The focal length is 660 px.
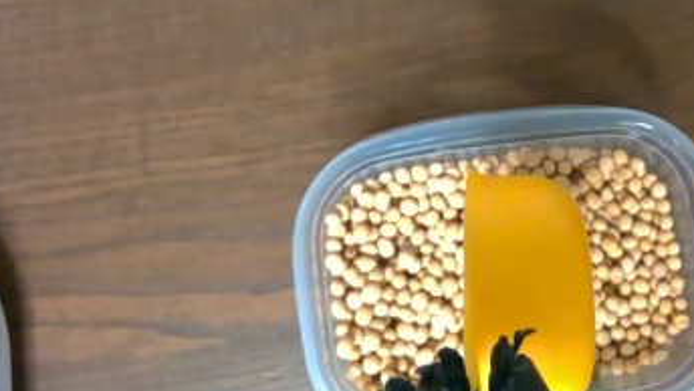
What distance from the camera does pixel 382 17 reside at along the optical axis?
32.3cm

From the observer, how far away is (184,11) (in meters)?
0.338

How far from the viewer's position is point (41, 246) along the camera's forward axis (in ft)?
1.112

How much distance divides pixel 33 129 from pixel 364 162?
0.184 m

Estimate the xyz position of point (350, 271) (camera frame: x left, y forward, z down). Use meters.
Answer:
(-0.002, 0.253, 0.029)

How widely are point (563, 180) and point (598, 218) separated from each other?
21 millimetres

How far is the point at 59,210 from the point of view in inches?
13.34

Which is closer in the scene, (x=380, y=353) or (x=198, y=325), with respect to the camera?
(x=380, y=353)

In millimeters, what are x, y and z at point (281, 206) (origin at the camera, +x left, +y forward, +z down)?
(30, 323, 5)

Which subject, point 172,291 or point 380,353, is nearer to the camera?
point 380,353

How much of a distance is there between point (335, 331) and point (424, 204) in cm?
5.9

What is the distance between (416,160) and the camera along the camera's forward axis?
254mm

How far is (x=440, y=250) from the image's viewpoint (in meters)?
0.257

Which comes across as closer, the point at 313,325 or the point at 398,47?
the point at 313,325

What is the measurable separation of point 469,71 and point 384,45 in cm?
4.4

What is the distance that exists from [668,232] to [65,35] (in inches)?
11.75

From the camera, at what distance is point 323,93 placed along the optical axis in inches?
12.77

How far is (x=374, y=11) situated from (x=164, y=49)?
0.105 meters

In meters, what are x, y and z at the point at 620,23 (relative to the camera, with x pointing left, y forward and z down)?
(-0.135, 0.305, -0.086)

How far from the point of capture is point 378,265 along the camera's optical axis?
0.256 m

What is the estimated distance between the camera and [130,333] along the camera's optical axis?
1.079 feet
